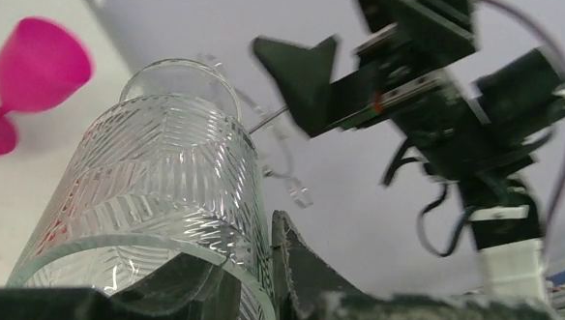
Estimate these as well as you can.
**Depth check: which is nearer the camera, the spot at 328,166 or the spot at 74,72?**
the spot at 74,72

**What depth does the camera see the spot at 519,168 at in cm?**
33.8 cm

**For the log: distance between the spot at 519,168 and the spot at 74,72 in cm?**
45.5 cm

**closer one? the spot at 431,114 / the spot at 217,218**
the spot at 217,218

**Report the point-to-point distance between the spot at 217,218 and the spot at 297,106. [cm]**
20.3 cm

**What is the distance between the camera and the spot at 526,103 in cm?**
30.1 cm

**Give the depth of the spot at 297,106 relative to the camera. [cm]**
29.0 cm

